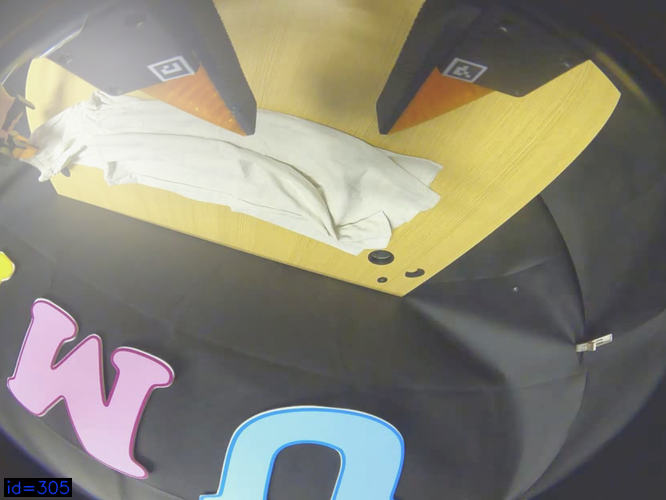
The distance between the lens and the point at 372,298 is 57.4 centimeters.
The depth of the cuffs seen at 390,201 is 37.5 centimeters.
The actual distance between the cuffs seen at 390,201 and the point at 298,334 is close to 29.6 centimeters.
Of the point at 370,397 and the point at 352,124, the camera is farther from the point at 370,397.
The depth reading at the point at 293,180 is 34.4 centimeters.
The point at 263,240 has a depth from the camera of 50.1 centimeters.
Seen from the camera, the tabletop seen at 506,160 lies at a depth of 28.1 centimeters.
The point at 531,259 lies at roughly 54.5 centimeters from the camera.
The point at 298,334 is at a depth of 42.9 centimeters.
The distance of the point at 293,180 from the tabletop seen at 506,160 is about 30.8 centimeters.
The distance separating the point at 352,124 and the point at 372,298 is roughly 42.7 centimeters.
